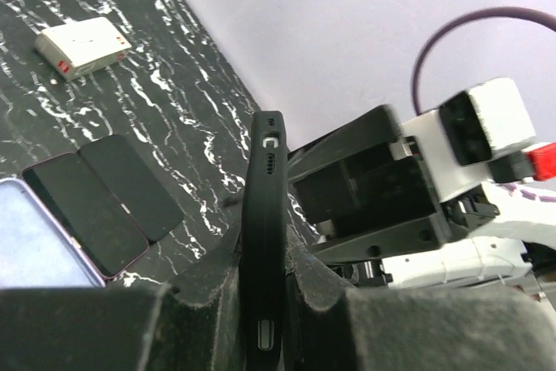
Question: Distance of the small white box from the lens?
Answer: Close to 429mm.

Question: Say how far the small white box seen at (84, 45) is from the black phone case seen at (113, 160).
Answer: My estimate is 155mm.

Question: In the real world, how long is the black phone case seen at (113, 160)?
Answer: It measures roughly 148mm.

